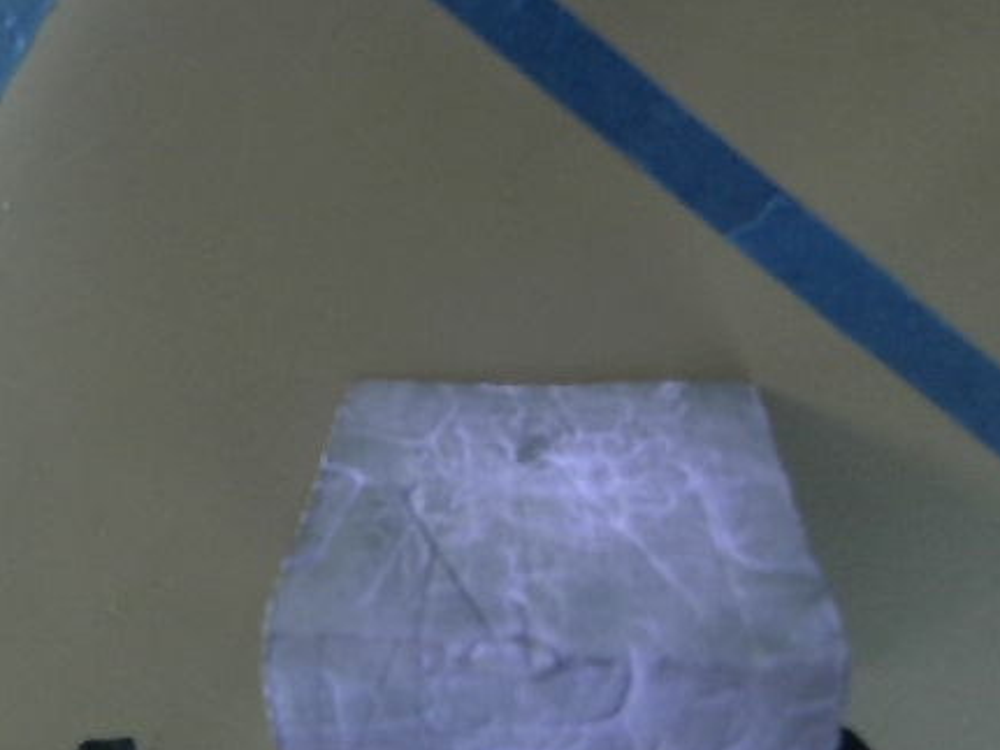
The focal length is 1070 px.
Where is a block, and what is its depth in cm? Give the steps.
Location: (555, 651)
Edge pixels: (265, 654), (848, 654)
Span in pixels = 848 − 265 = 583 px
True span ≈ 6.2 cm
Depth = focal length × true span / span in pixels = 1070 × 6.2 / 583 = 11.4 cm
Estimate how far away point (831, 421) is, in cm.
16.1
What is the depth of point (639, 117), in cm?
14.3
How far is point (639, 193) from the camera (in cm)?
14.8
